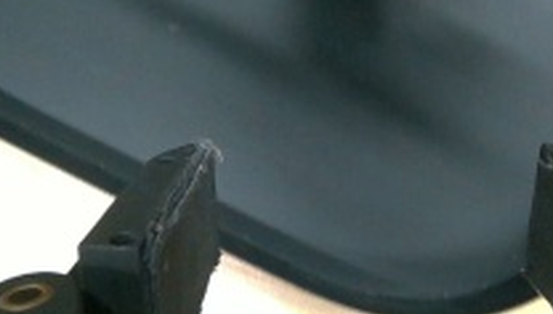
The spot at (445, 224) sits 202 mm from the camera.
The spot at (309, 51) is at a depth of 208 mm.
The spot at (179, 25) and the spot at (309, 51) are 48 mm apart.
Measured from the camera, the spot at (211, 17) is 211 mm away.
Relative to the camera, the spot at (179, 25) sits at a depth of 211 mm.
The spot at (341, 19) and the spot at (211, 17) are 47 mm apart.
